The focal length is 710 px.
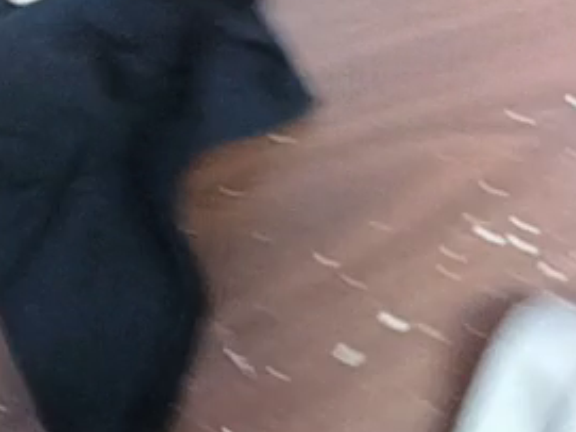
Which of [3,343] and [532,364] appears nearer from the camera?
[532,364]

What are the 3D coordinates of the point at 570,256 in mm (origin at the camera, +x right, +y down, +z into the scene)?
(101, 14, 242)

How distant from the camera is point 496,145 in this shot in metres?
0.257

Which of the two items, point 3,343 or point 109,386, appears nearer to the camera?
point 109,386

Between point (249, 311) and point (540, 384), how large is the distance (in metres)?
0.096

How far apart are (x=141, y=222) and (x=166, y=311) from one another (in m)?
0.029

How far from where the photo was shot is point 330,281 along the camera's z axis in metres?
0.238

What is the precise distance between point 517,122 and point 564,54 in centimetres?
4.2

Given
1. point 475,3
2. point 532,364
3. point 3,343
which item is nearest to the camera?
point 532,364

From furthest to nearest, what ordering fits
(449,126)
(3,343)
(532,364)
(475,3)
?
(475,3), (449,126), (3,343), (532,364)

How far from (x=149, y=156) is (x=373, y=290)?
8.5cm

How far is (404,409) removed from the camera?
0.223 meters

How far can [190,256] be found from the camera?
230 mm

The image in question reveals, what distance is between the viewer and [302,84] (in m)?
0.254

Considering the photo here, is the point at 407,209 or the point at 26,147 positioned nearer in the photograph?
the point at 26,147

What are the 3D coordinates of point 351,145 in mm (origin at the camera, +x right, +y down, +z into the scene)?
(23, -25, 255)

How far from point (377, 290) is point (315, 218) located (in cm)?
3.3

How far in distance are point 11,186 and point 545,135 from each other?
0.633 ft

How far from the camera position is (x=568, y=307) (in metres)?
0.235

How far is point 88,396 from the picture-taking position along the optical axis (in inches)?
8.01

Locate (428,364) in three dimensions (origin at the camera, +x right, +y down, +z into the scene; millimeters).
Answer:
(46, 49, 228)

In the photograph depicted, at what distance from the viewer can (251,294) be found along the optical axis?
0.773 feet

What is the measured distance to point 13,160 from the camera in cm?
22.2
